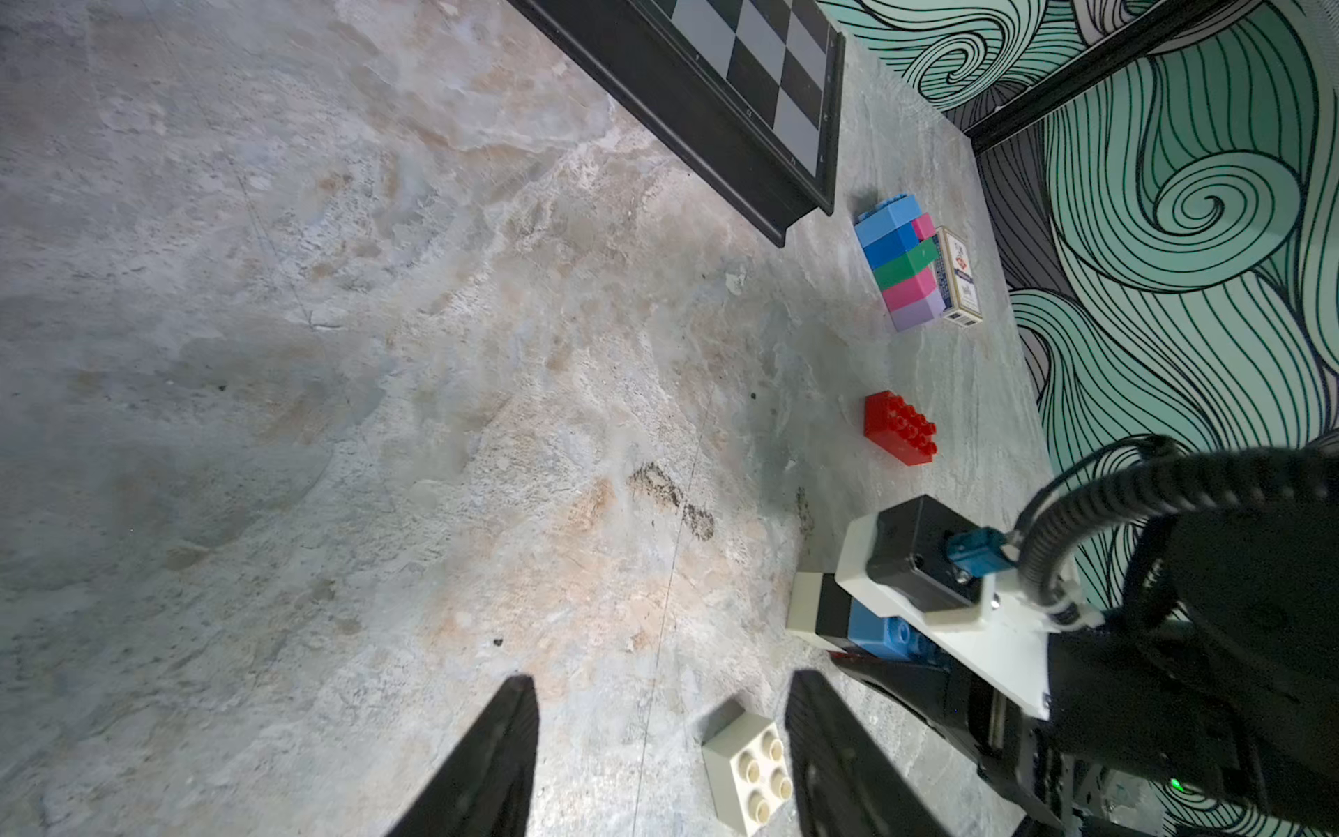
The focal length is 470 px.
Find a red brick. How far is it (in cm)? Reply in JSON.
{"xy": [899, 427], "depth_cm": 34.7}
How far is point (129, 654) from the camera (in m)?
0.121
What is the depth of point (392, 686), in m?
0.152
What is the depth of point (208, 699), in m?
0.127
